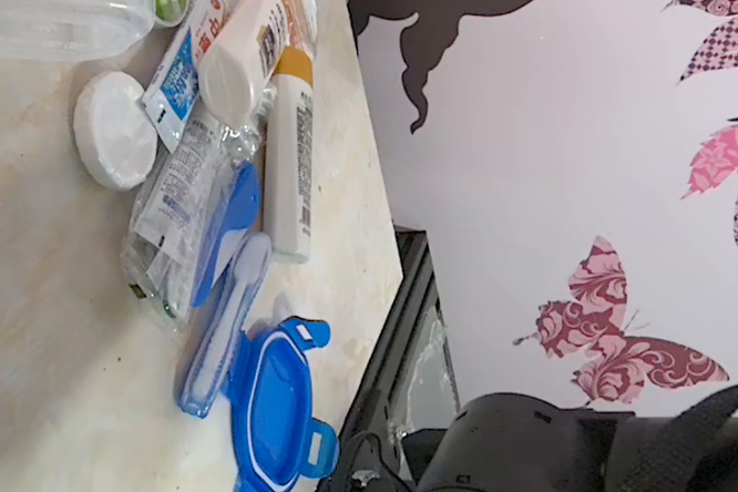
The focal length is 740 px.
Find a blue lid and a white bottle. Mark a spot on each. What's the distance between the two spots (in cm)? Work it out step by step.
Blue lid: pixel (280, 441), depth ~ 43.2 cm
White bottle: pixel (287, 211), depth ~ 43.1 cm
Gap in the image plane ~ 12.6 cm
Depth gap = 43.2 - 43.1 = 0.1 cm
Distance = sqrt(gap in the image plane**2 + depth gap**2) = sqrt(12.6**2 + 0.1**2) = 12.6 cm
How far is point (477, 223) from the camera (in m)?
0.75
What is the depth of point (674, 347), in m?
0.72
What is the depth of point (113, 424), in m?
0.30
